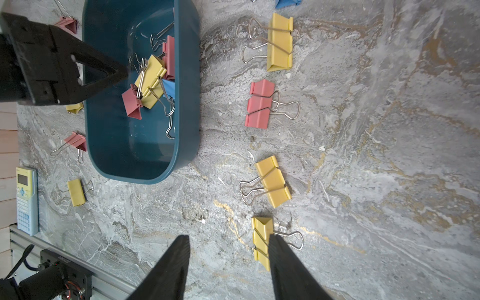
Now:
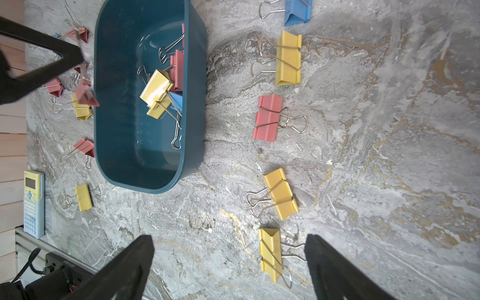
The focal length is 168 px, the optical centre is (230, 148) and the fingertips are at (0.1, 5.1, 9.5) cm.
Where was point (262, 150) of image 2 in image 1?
[254, 138]
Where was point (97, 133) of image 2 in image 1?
[87, 125]
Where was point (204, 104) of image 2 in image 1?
[195, 92]
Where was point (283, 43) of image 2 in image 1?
[274, 26]
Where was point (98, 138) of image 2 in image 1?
[88, 129]
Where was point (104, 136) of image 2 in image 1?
[94, 128]
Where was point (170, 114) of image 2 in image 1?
[163, 104]
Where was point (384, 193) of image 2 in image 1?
[377, 177]
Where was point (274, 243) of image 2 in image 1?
[267, 232]
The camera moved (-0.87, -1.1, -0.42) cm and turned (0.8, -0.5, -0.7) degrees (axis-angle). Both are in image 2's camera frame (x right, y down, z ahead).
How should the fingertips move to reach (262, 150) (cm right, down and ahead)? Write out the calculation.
Match in image 1: (254, 138)
Lens distortion: small
With the camera's turn undone = (254, 138) rotated by (-0.8, 0.5, 0.7) degrees = (256, 141)
Shift in y = 141 - 150 = -9 px, too small to triangulate
Estimated depth ≈ 21.8 cm
Right of the camera = (x - centre x) * depth / focal length = (262 - 230) * 21.8 / 168 = 4.2 cm
Down from the camera = (y - centre y) * depth / focal length = (150 - 148) * 21.8 / 168 = 0.3 cm
Offset = (right, down, depth) - fingertips = (4.2, 0.3, 21.8) - (0.1, 5.1, 9.5) = (4.1, -4.8, 12.3) cm
Would closing now pinch that exact spot? no
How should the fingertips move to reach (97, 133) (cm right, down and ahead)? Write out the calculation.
Match in image 1: (87, 125)
Lens distortion: small
With the camera's turn undone = (87, 125) rotated by (-0.8, 0.5, 0.7) degrees = (90, 126)
Shift in x = 90 - 97 = -7 px, too small to triangulate
Estimated depth ≈ 24.4 cm
Right of the camera ≈ -19.3 cm
Down from the camera ≈ -1.9 cm
Offset = (right, down, depth) - fingertips = (-19.3, -1.9, 24.4) - (0.1, 5.1, 9.5) = (-19.4, -7.0, 14.9) cm
Would closing now pinch that exact spot? no
